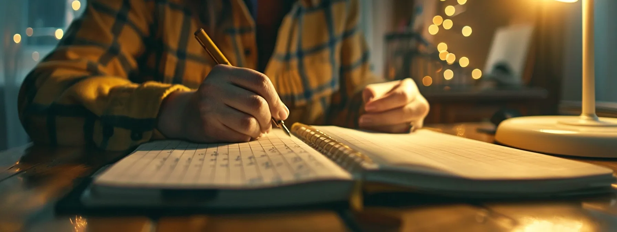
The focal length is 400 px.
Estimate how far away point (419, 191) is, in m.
0.297
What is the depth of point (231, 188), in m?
0.278
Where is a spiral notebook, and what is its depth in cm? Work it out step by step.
Pixel: (333, 171)
Edges: (96, 175), (610, 171)
Size in pixels = √((610 - 96)² + (175 - 171)²) = 514 px
True size ≈ 40.0 cm
Depth = focal length × true size / size in pixels = 400 × 40.0 / 514 = 31.1 cm
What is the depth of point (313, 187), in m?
0.287
